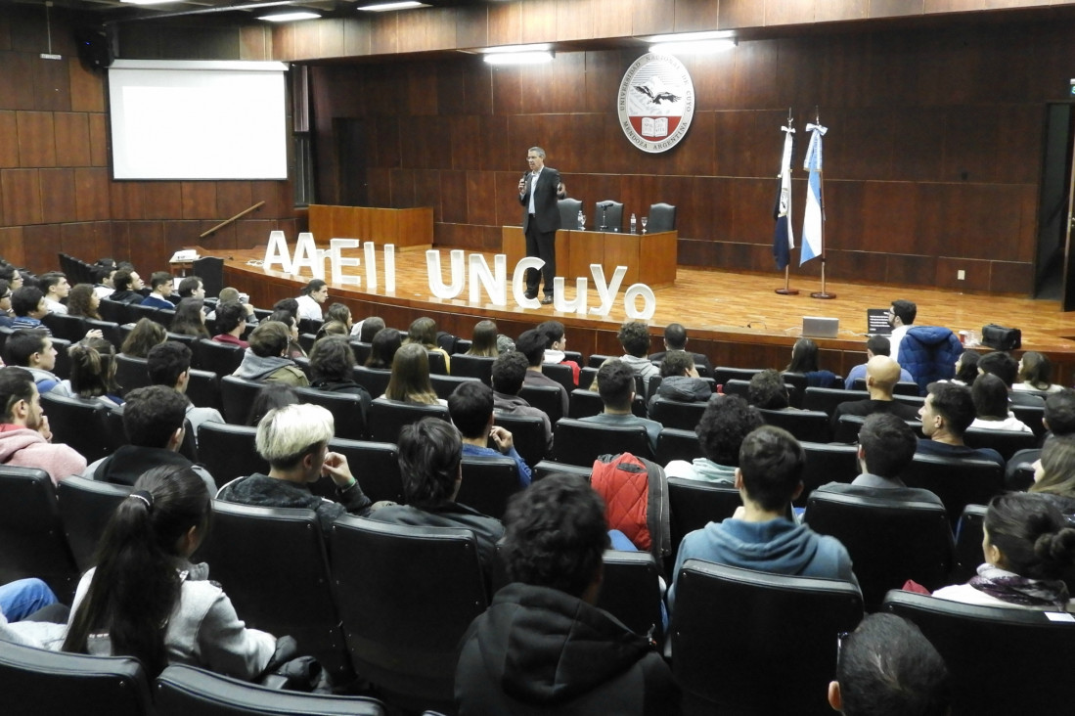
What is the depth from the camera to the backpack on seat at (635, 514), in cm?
296.7
